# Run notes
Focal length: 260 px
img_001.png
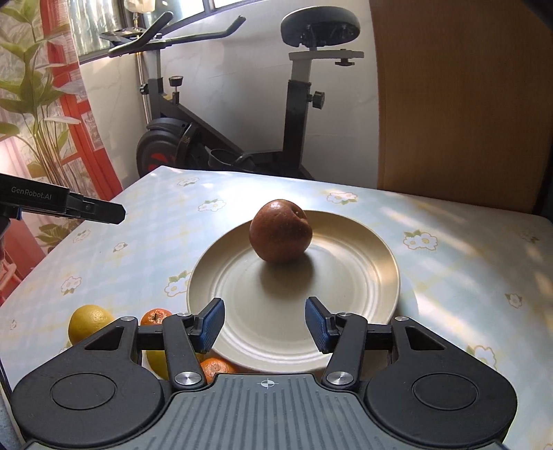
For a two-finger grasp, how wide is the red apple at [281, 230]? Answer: 5.9 centimetres
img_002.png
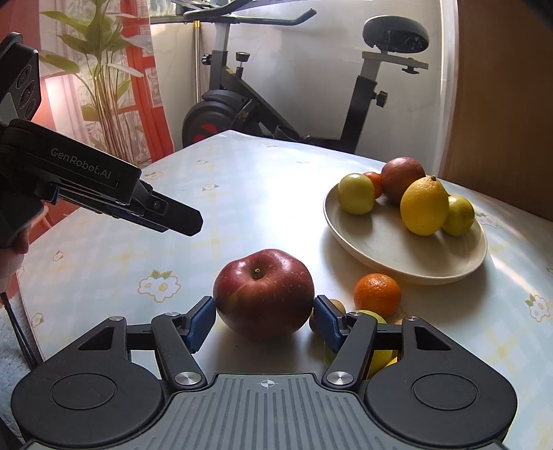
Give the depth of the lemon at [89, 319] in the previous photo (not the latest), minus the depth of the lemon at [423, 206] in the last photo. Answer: -2.9 centimetres
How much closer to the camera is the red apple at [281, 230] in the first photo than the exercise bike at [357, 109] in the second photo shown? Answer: 45.4 centimetres
